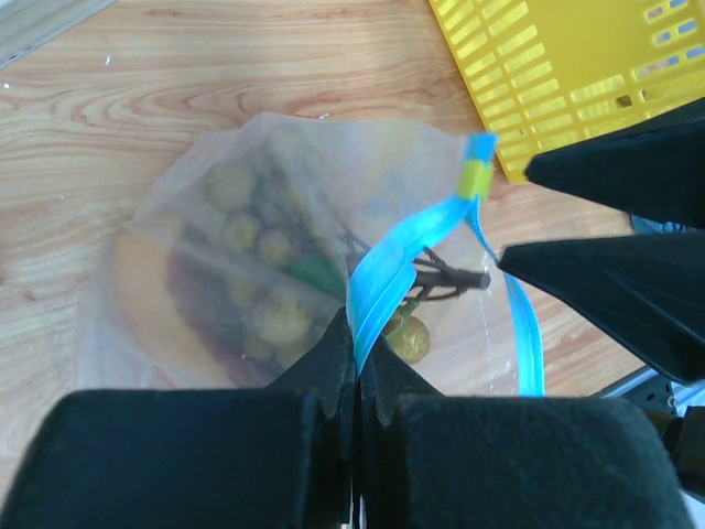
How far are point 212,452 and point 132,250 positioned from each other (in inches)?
12.51

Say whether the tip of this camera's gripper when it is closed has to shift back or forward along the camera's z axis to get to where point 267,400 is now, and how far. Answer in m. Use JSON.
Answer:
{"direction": "back", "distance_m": 0.115}

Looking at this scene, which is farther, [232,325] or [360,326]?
[232,325]

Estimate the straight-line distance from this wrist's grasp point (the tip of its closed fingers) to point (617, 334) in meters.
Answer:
0.096

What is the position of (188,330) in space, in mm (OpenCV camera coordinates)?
(-127, 46, 321)

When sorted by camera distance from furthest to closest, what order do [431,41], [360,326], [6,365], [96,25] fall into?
[431,41], [96,25], [6,365], [360,326]

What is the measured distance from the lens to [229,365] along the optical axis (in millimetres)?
322

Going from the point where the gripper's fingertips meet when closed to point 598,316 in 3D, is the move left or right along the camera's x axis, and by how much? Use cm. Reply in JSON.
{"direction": "right", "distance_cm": 8.9}

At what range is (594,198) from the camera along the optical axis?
0.622 feet

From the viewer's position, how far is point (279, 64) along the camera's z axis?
1.168 feet

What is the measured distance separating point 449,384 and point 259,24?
0.361m

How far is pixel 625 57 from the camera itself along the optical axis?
282 mm

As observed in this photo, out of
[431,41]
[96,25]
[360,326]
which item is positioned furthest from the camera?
[431,41]

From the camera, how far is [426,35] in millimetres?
417

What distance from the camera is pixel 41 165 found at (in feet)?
0.939

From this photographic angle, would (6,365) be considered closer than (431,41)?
Yes

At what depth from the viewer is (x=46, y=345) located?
0.933ft

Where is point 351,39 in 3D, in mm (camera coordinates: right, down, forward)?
(-7, -206, 384)

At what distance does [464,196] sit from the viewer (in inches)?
6.34

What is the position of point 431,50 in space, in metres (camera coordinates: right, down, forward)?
(0.071, -0.214, 0.419)

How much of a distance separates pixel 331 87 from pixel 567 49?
0.619 feet

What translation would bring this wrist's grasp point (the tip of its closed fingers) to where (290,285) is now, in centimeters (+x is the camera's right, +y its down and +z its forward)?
(-5.1, -0.5, 17.2)

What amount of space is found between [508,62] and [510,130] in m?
0.062

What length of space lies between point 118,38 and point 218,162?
0.359 feet

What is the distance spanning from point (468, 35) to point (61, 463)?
0.436 meters

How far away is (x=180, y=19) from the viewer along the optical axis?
1.067 feet
